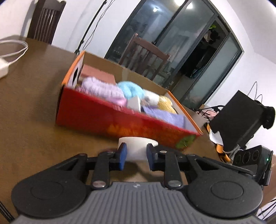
What's the z-distance of pixel x=189, y=48 from the camera, in meters? Number only.
1.89

What's the z-distance of the brown tabletop at pixel x=31, y=124 from the camera, in meters? Number only.
0.14

What's the z-distance of pixel x=183, y=8 from the camera, in meters? Number only.
1.42

What's the z-distance of pixel x=167, y=15 from the camera, in meters? Number only.
1.52

What's the z-distance of pixel x=75, y=61 from the camera, in meters? Number only.
0.22

What's the z-distance of pixel x=54, y=101 from the camera, in meters? Number only.
0.21

Let me know the depth of pixel x=216, y=104. Give it in meters. Number only.
2.57

